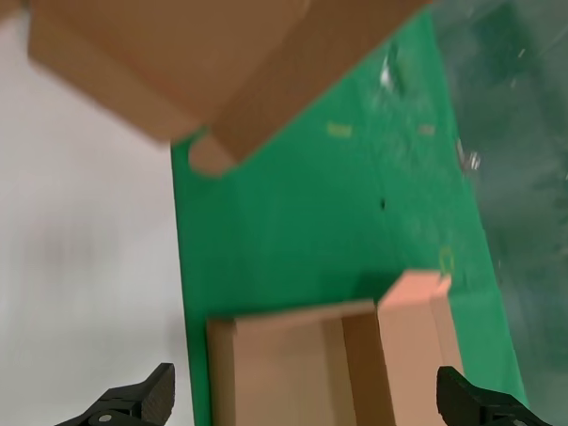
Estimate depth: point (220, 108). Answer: Maybe 13.8in.
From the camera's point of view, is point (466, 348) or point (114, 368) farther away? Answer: Point (466, 348) is farther.
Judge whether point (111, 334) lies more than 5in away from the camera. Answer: yes
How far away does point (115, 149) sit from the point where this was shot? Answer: 12.7in from the camera.
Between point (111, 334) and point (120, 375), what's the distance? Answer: That's roughly 1.3in.
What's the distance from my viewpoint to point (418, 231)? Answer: Point (418, 231) sits about 21.9in away.
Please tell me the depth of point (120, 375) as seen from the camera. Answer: Roughly 11.0in from the viewpoint.
